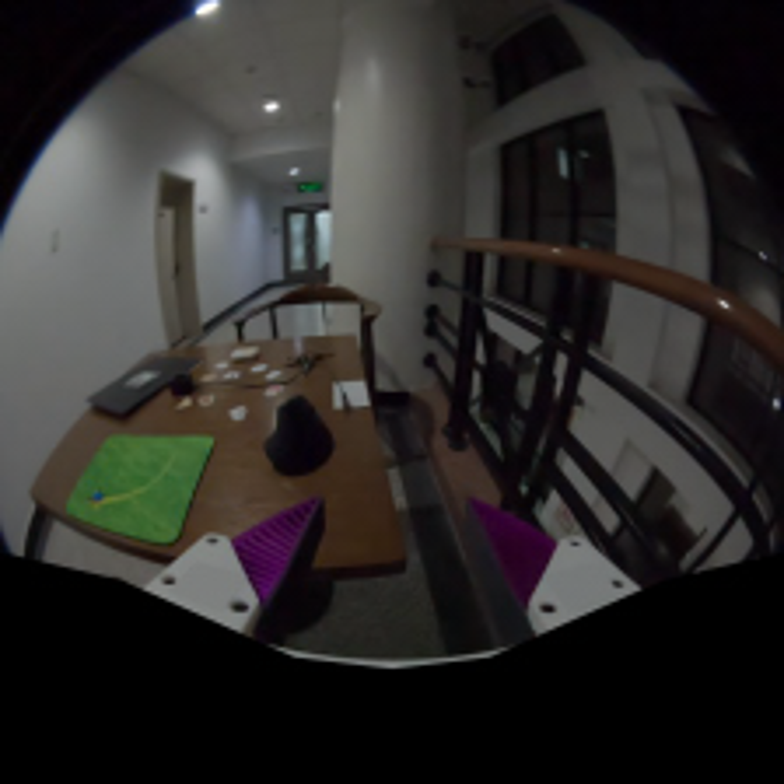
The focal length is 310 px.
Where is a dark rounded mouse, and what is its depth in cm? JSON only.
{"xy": [302, 439], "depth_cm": 36.5}
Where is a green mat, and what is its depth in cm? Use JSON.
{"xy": [148, 484], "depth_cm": 29.6}
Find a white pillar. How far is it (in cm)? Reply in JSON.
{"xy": [393, 176], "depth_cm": 130.3}
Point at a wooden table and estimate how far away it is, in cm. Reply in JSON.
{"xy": [236, 470], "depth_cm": 35.2}
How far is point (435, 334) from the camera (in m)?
1.666
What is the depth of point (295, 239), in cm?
603.4
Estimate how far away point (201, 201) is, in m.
2.734
